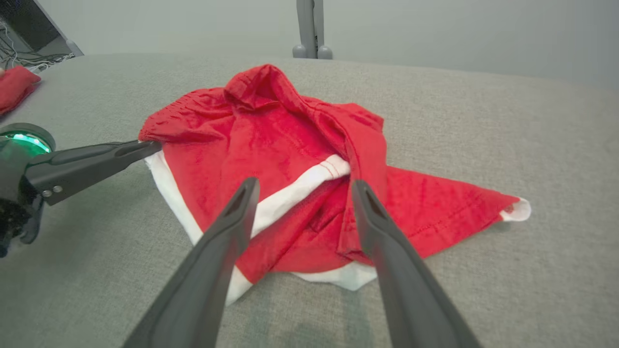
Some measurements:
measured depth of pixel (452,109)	24.6 cm.
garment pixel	(290,159)
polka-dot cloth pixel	Polka-dot cloth not visible.
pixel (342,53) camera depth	60.7 cm.
